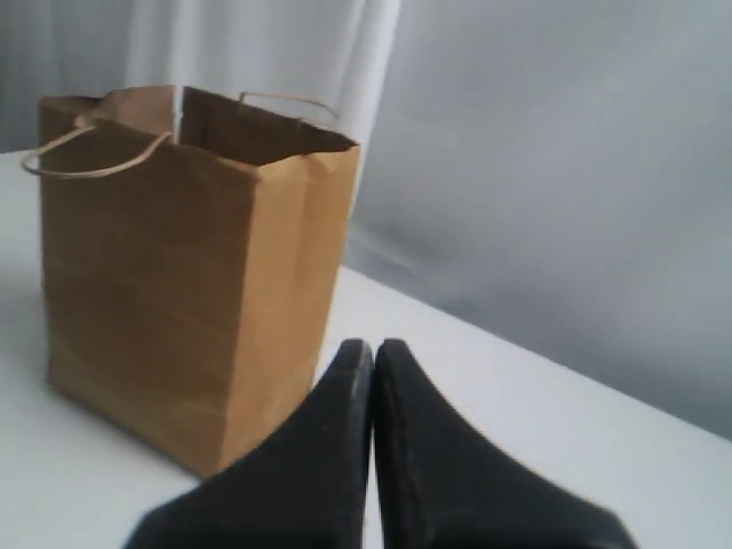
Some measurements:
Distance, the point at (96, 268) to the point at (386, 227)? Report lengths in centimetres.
58.9 cm.
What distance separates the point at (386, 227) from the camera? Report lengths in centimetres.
98.8 cm.
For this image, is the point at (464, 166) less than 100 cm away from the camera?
Yes.
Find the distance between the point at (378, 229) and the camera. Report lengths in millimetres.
998 mm.
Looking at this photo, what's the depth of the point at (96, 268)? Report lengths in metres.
0.459 m.
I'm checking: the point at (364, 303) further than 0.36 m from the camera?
Yes.
